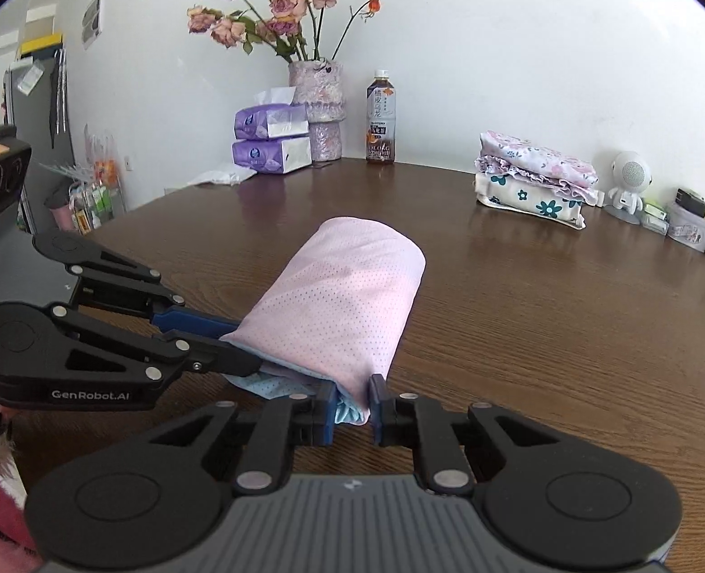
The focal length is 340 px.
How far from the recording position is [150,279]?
0.176 meters

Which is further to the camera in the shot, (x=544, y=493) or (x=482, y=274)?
(x=482, y=274)

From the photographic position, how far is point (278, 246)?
352 mm

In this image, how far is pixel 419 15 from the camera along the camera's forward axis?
54.0cm

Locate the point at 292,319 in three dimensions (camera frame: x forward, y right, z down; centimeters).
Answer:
(17.3, -3.1, 1.7)

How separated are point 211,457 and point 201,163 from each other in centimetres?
127.4

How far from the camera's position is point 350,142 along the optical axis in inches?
30.13

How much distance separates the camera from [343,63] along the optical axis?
2.203 ft

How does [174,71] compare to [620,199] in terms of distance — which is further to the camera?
[174,71]

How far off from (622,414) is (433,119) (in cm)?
67.2

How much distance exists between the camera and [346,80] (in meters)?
0.693

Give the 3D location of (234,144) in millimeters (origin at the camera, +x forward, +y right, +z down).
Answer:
(644, -252, -306)

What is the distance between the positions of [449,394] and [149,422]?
0.178 meters

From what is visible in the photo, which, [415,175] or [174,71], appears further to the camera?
[174,71]

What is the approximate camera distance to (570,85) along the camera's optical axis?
18.47 inches

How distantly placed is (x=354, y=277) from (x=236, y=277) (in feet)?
0.511

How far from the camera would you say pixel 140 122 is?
1.196 metres
